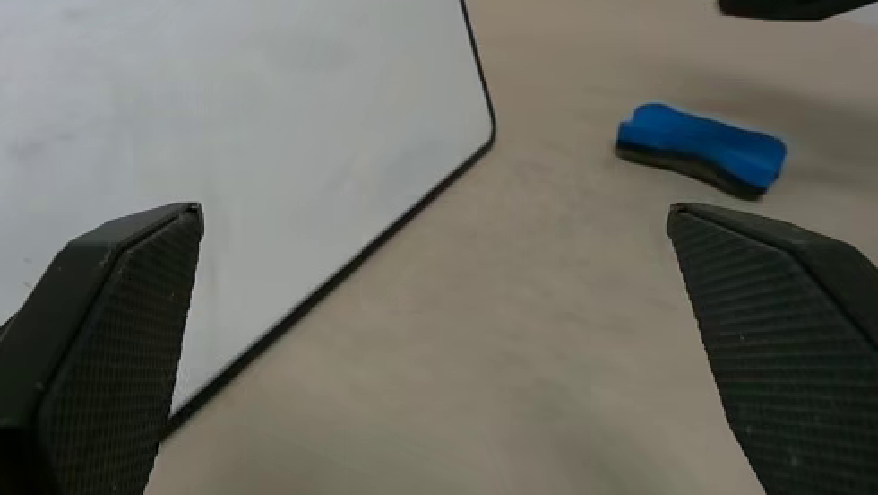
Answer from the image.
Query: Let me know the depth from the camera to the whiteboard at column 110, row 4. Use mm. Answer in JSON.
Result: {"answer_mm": 180}
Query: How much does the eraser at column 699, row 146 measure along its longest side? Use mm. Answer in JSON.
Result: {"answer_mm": 71}
